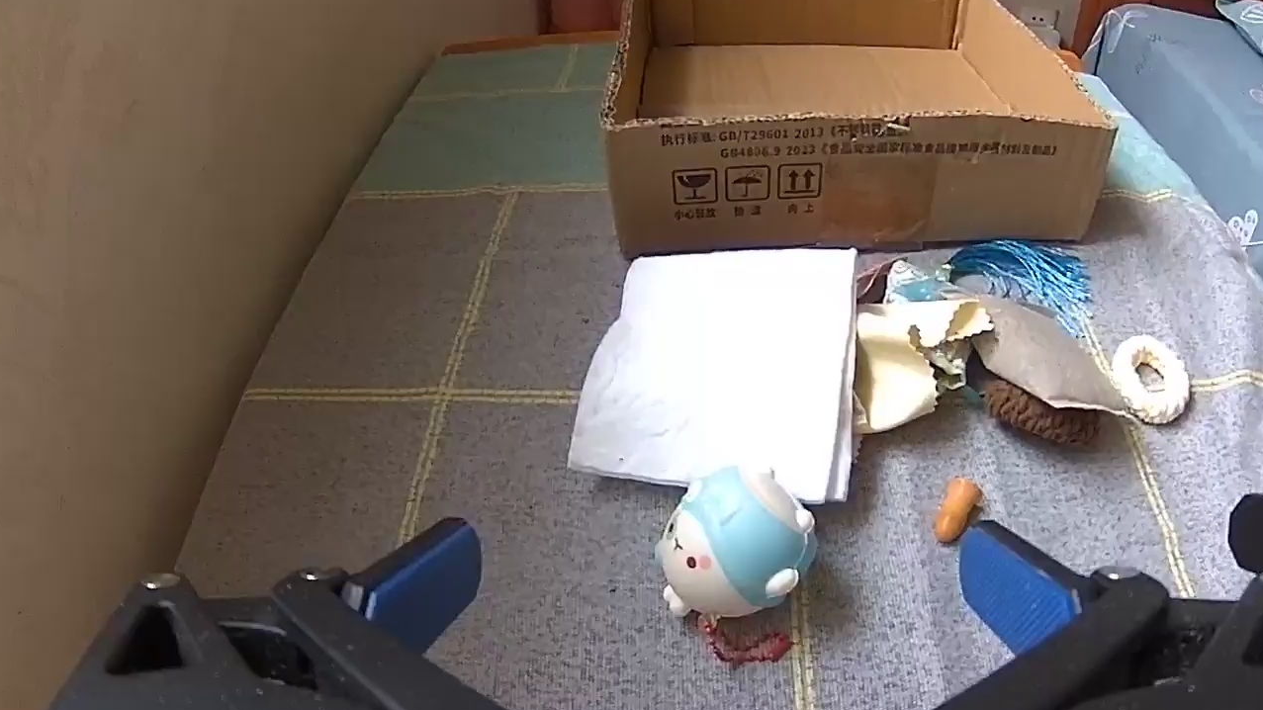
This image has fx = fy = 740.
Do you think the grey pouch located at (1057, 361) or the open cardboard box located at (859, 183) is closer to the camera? grey pouch
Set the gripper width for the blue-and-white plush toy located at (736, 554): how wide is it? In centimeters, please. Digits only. 4.5
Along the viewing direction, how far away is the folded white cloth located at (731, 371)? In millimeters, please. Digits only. 280
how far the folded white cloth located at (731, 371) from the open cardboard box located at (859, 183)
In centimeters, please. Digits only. 12.2
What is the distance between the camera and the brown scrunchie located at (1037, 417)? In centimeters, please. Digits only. 26.6
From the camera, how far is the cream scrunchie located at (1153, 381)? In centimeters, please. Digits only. 31.2
